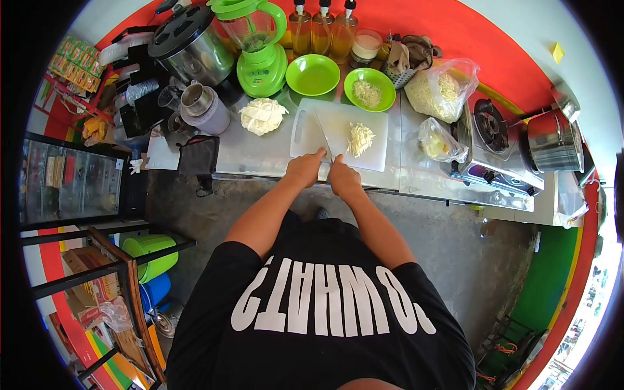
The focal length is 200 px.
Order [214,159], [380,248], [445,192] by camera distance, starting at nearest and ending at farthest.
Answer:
[380,248], [214,159], [445,192]

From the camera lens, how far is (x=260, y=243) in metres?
0.342

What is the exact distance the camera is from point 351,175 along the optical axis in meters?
0.506

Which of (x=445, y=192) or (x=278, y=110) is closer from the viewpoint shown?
(x=278, y=110)

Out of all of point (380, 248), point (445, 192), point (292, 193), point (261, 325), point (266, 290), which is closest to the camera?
point (261, 325)

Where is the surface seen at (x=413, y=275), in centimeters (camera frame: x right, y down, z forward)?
(16.5, 14.5, 32.4)

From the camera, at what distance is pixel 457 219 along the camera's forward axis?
4.657 feet

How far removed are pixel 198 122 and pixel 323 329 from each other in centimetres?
57.2

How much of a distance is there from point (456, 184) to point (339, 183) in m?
0.495

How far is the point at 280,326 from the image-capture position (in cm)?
18.6

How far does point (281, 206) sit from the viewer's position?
0.407 metres

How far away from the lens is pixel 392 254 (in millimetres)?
381

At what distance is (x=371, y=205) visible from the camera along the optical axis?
1.447 feet

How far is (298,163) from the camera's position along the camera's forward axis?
50.7 centimetres

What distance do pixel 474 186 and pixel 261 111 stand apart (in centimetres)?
83.0

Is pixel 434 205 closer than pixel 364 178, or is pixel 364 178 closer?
pixel 364 178

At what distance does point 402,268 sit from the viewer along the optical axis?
349mm

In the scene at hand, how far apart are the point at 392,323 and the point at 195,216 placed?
1.573 meters

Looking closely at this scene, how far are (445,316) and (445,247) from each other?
1.461 m

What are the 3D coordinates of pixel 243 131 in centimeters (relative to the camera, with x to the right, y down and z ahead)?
(-26.9, -22.0, 60.5)

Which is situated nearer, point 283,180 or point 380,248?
point 380,248

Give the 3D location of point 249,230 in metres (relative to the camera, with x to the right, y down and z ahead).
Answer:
(-0.131, 0.058, 0.329)

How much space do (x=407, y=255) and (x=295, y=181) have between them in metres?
0.295
